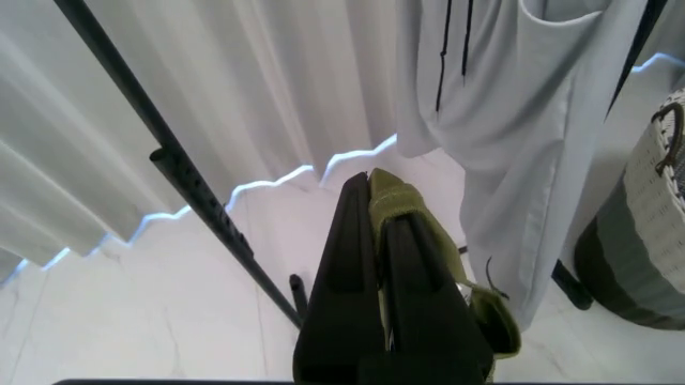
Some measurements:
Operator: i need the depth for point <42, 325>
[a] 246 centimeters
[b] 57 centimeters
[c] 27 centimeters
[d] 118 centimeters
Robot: d
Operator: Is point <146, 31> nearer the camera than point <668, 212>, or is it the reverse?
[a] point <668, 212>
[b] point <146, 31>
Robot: a
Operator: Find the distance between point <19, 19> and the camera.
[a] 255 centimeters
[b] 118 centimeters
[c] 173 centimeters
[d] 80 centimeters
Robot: d
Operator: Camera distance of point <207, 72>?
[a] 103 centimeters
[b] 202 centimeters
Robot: a
